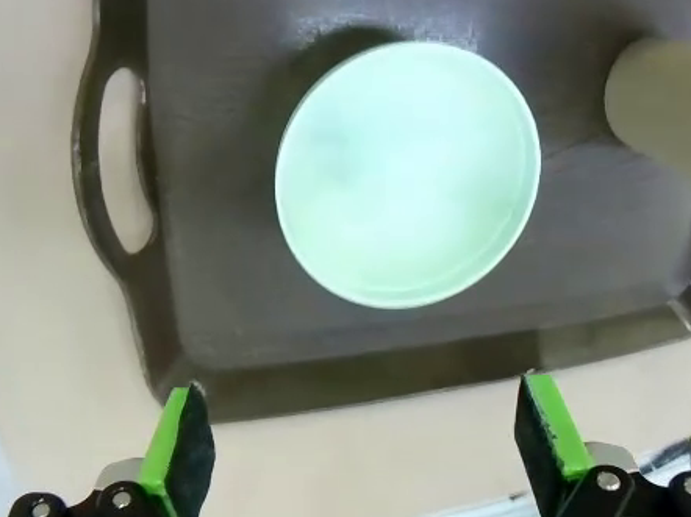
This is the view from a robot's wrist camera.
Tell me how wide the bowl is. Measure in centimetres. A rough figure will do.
11 cm
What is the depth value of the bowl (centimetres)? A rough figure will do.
25 cm
